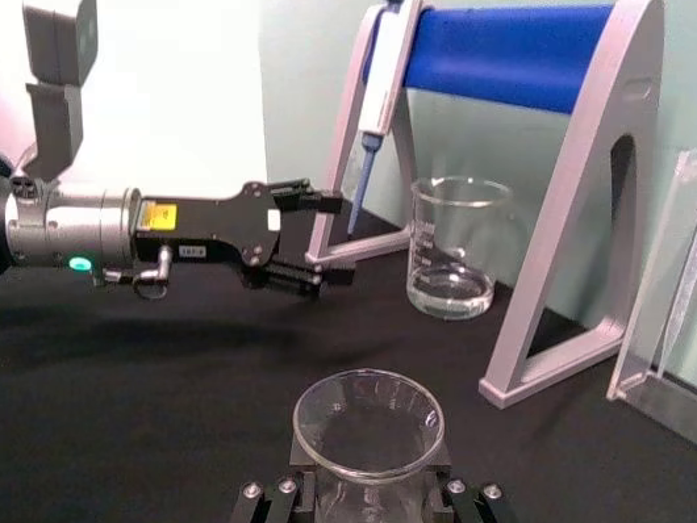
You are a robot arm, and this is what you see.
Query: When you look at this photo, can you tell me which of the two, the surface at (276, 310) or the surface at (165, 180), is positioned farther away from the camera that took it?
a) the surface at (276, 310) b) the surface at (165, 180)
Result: b
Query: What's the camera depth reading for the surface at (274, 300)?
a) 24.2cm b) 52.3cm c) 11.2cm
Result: b
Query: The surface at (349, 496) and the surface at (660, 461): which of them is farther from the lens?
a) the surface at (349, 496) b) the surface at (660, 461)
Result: b
